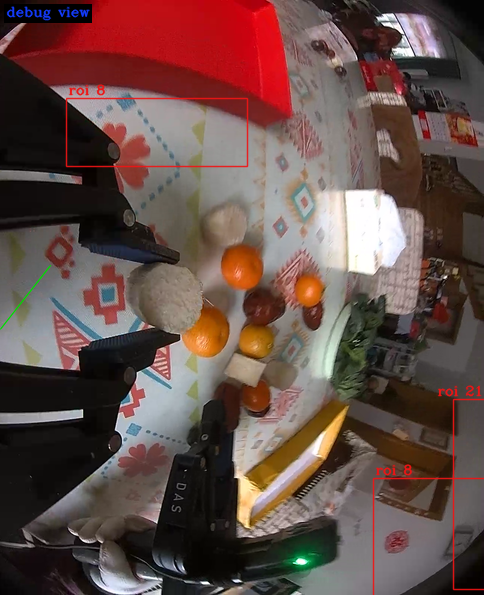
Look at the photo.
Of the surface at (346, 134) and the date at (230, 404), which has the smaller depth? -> date at (230, 404)
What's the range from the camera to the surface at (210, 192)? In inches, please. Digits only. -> 6.4
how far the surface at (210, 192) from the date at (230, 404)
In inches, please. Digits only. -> 7.0
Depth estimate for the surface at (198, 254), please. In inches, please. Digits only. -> 6.6
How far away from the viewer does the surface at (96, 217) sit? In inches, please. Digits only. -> 2.5
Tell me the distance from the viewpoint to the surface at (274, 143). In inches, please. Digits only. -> 7.7
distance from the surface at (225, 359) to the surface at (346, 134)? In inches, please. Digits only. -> 17.1
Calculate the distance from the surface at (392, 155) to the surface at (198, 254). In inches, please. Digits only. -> 34.3
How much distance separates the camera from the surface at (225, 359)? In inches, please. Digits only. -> 8.2
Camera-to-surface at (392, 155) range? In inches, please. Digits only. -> 22.2
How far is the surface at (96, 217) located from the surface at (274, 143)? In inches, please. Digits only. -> 8.1
